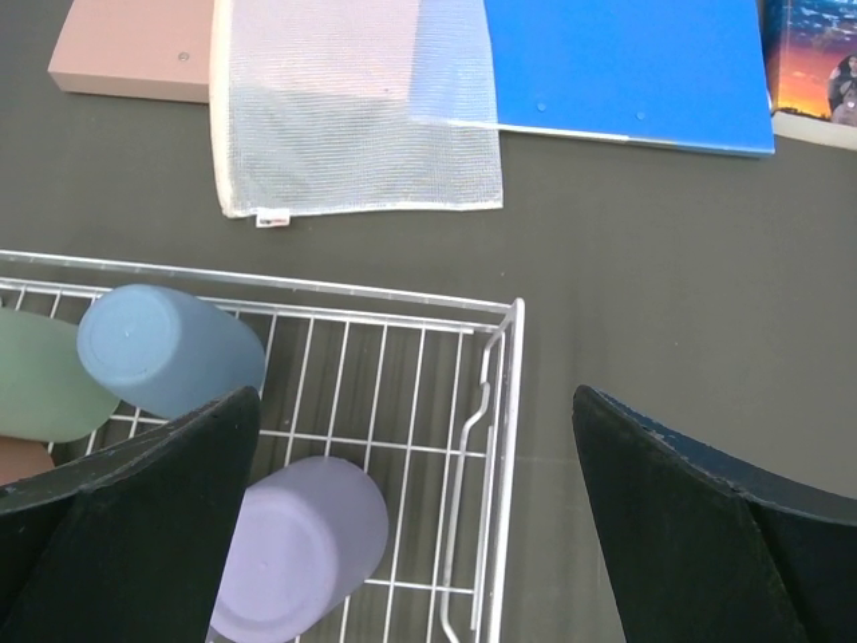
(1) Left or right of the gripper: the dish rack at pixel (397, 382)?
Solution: left
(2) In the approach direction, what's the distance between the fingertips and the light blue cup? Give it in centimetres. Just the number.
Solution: 7.7
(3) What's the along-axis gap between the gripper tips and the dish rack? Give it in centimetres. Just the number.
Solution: 14.6
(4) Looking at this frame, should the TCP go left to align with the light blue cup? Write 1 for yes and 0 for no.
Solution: 1
